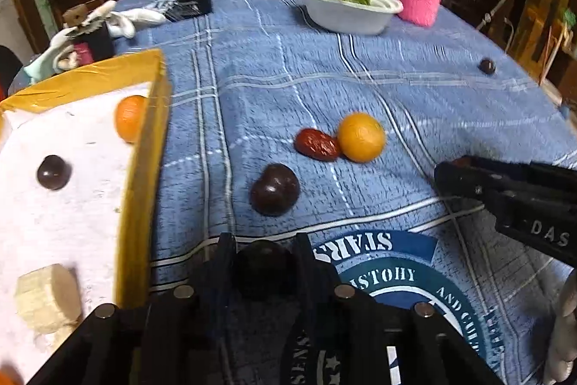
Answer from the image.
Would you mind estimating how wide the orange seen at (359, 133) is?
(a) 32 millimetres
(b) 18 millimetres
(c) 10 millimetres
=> a
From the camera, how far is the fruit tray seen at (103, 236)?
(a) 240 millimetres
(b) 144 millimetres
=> b
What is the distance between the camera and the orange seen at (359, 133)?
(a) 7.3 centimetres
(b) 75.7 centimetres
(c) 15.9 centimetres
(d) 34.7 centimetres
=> c
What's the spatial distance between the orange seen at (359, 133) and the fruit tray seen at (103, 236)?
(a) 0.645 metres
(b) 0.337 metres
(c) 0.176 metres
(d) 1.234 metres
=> c
